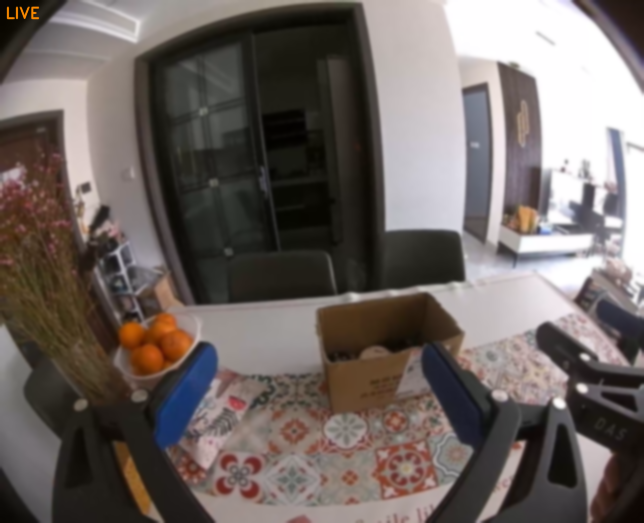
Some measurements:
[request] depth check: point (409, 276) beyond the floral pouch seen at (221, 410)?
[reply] Yes
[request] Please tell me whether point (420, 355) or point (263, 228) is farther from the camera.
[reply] I'd go with point (263, 228).
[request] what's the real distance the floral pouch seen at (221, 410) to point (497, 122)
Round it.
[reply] ~3.3m
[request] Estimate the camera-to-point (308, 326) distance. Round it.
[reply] Depth: 0.7m.
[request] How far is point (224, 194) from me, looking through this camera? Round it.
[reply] Around 1.5m.
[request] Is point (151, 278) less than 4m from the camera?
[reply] Yes
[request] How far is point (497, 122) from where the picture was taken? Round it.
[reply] Point (497, 122) sits about 1.9m away.
